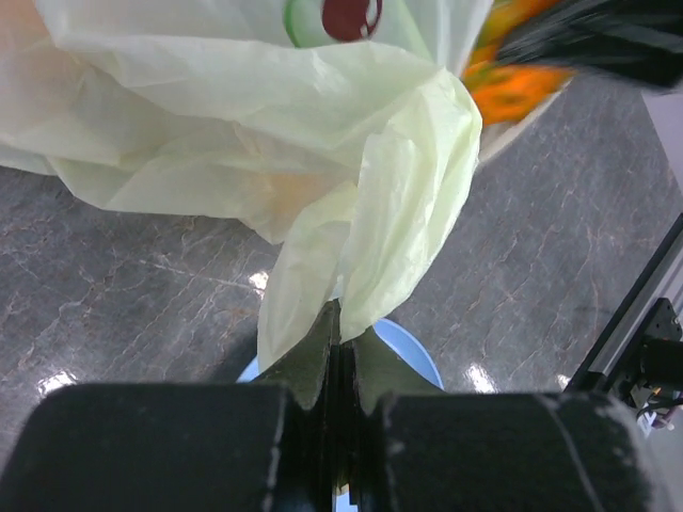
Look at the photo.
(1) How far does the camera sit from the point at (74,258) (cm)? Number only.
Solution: 26
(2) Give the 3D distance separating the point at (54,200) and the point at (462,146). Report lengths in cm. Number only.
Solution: 25
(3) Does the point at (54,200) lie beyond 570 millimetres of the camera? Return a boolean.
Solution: False
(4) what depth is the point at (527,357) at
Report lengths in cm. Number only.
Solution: 45
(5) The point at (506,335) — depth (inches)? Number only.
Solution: 17
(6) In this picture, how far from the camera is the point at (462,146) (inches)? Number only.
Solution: 5
